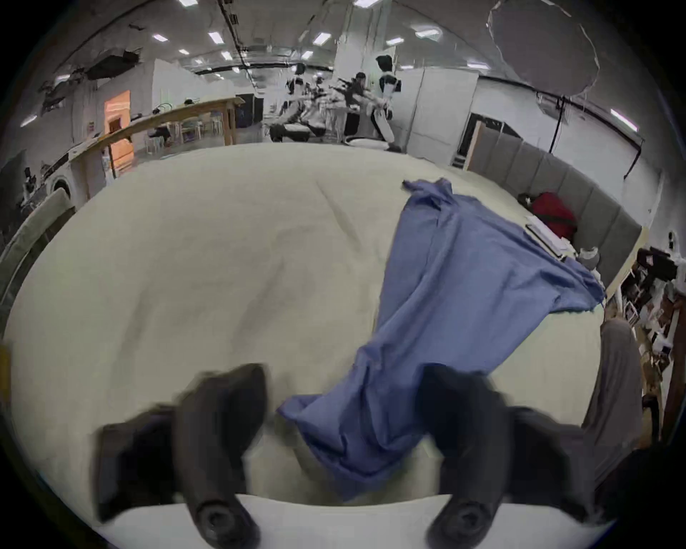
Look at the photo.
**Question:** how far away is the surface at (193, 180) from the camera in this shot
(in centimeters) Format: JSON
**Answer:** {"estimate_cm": 34.5}

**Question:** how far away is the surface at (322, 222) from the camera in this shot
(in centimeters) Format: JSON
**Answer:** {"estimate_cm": 25.0}

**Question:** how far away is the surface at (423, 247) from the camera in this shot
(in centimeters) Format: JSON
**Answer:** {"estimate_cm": 23.6}

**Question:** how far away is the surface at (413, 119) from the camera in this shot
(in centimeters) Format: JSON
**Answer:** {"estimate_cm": 254.6}

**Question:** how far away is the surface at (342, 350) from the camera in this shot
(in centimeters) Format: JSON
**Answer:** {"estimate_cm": 13.0}

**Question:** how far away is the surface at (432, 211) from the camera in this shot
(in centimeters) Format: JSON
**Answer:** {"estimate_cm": 32.5}

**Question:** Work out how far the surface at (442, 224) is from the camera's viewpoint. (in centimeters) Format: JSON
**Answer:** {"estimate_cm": 29.1}

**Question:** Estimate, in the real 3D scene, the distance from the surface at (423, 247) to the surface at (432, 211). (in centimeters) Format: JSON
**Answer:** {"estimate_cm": 13.2}

